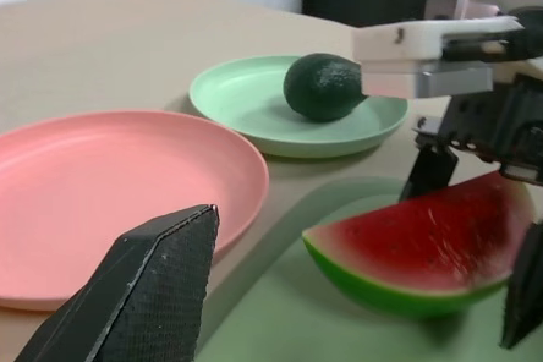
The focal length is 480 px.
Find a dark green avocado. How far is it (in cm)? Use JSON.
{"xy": [322, 87], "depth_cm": 39.5}
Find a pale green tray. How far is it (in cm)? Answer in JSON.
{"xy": [270, 332], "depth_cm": 22.7}
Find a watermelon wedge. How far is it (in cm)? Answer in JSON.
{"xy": [426, 256], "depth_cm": 21.2}
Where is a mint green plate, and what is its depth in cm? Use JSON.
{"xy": [237, 93], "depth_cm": 46.7}
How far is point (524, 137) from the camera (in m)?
0.208
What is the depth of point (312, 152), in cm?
36.7
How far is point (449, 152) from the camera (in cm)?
27.2
